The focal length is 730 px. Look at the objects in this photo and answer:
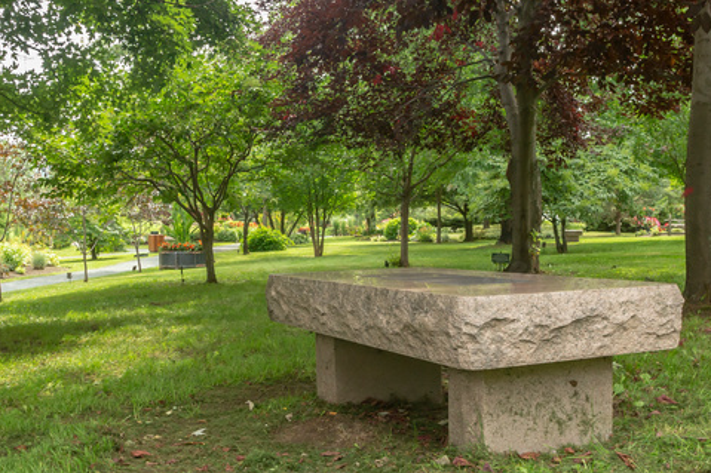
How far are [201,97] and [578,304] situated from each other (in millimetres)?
10882

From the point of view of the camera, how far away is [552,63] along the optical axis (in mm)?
9102

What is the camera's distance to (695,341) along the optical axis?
5.95 meters

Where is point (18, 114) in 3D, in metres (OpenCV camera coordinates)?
(-4.22, -1.49, 9.39)

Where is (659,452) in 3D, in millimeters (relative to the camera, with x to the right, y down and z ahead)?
(1458, 1043, 3417)

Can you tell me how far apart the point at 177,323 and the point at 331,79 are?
13.9 ft

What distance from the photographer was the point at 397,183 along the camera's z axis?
17775 mm

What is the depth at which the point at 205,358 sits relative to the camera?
6.72m

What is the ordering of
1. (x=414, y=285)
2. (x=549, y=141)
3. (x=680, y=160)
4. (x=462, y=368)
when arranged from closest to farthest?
1. (x=462, y=368)
2. (x=414, y=285)
3. (x=549, y=141)
4. (x=680, y=160)

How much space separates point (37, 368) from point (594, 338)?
520 cm

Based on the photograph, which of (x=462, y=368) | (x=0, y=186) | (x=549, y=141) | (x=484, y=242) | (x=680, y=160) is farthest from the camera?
(x=484, y=242)

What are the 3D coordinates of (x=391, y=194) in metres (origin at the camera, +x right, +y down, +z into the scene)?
(0.87, -0.95, 18.08)

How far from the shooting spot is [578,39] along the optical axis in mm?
8793

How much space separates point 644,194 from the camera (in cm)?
4113

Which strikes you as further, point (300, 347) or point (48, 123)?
point (48, 123)

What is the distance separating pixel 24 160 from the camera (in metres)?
16.1

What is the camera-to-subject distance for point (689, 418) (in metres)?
3.96

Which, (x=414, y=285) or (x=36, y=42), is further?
(x=36, y=42)

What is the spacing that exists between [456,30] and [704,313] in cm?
498

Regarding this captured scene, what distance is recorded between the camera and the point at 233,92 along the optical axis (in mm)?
13479

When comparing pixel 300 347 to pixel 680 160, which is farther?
pixel 680 160

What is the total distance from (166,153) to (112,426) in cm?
988

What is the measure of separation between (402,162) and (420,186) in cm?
248
